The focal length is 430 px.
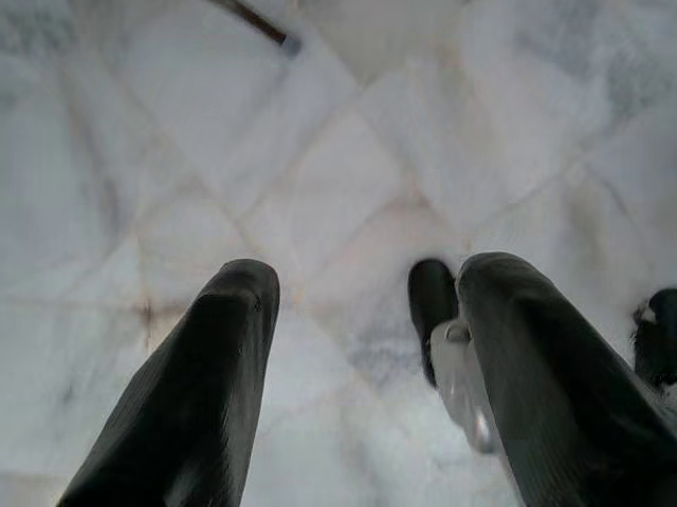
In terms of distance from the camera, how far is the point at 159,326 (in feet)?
2.25

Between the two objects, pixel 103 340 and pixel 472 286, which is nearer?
pixel 472 286

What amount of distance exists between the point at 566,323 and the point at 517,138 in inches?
24.72

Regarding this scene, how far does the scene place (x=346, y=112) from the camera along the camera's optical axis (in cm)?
63.8

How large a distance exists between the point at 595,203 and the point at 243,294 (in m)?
0.67

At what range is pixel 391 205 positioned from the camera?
0.64 m

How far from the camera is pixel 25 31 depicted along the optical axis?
72.2cm

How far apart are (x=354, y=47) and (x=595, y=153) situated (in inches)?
15.16

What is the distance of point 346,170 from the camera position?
2.120 ft

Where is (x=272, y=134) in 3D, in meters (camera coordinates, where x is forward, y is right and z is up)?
(0.650, -0.105, 0.179)

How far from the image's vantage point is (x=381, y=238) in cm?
64.6

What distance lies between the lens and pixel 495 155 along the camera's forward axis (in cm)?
63.1

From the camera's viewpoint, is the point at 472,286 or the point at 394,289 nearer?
the point at 472,286

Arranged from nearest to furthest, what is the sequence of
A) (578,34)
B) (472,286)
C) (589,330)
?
1. (589,330)
2. (472,286)
3. (578,34)

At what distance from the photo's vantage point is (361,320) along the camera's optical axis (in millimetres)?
649

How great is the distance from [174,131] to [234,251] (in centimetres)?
21.1

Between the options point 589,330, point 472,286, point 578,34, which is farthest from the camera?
point 578,34

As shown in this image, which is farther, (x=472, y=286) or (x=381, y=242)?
(x=381, y=242)

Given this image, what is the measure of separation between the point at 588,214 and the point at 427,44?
34.3cm

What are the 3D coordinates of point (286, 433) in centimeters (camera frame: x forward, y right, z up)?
(66.5, -8.7, -28.2)

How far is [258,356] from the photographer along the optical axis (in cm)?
8.0

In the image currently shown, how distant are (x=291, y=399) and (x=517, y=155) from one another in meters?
0.50

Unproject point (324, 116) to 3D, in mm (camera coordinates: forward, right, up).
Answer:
(641, -27, 203)
